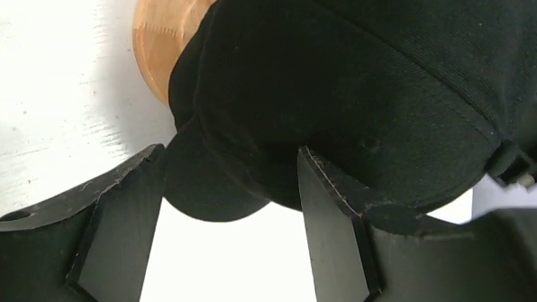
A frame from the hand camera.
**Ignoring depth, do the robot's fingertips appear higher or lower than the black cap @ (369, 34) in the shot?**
lower

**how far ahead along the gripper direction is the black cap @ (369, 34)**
2.5 cm

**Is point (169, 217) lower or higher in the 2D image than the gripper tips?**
lower

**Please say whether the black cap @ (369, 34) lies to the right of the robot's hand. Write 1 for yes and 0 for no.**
1

